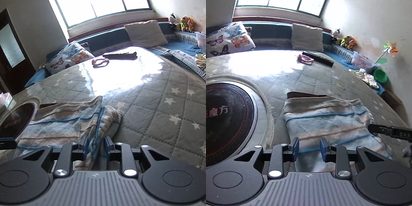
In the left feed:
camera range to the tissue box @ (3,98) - 47.4 cm
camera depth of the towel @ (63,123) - 18.7 cm
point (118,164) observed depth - 13.2 cm
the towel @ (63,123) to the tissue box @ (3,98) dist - 55.7 cm
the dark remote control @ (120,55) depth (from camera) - 47.0 cm
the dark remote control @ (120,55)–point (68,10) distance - 243.4 cm
